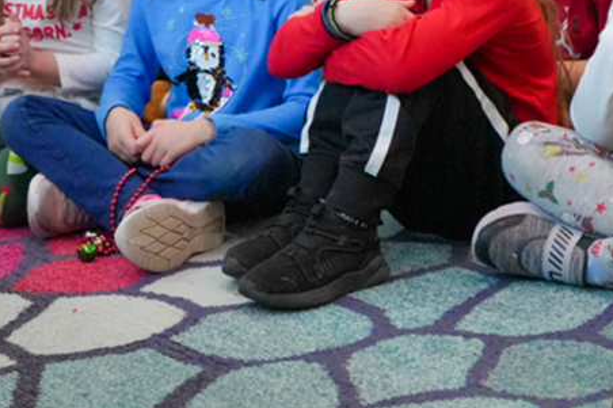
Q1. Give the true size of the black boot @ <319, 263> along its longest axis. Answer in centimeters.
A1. about 19 cm

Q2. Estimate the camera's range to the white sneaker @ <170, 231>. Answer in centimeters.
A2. about 237 cm

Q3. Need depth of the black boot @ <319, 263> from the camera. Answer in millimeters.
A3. about 2232 mm

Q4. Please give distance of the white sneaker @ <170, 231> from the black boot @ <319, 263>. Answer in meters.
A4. about 0.25 m

